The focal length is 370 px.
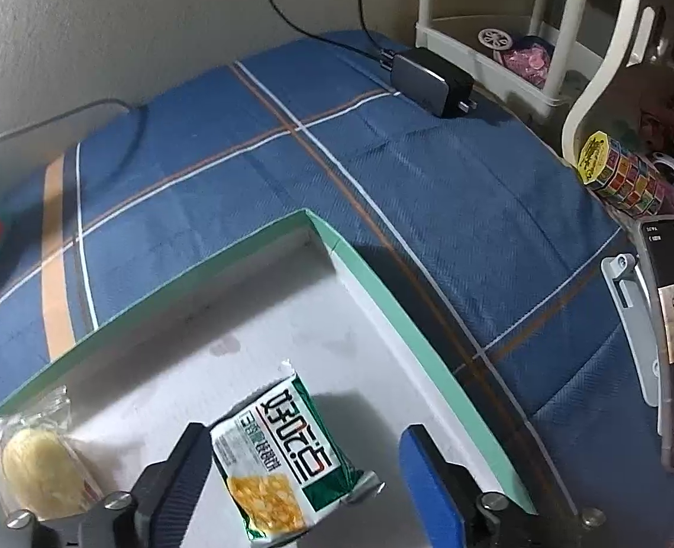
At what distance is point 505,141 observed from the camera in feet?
0.916

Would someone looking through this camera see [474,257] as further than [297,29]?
No

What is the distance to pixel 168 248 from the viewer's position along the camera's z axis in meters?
0.226

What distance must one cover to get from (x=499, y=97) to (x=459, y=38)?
0.148 m

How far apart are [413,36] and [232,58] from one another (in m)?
0.260

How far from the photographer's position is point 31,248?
241mm

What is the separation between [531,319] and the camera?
0.646 ft

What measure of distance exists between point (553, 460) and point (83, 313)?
0.307 m

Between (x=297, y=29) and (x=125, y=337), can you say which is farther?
(x=297, y=29)

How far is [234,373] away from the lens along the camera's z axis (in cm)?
18.3

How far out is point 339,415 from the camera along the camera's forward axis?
6.74 inches

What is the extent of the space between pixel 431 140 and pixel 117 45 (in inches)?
12.64

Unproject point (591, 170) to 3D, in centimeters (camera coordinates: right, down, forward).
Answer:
(21.9, -9.8, 24.9)

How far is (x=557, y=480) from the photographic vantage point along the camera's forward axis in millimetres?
149

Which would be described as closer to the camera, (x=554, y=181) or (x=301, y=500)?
(x=301, y=500)

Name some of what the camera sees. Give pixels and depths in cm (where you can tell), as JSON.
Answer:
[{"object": "stand", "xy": [637, 338]}, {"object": "green-and-white corn snack packet", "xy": [292, 457], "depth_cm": 13.7}, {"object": "clear-wrapped pale yellow bun", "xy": [38, 468]}, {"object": "black charger", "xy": [429, 81], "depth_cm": 27.5}, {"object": "white shelf", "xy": [520, 5]}]

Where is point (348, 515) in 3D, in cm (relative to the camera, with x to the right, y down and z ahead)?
(0.8, 11.3, 14.6)

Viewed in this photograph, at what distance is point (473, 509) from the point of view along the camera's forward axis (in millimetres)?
67
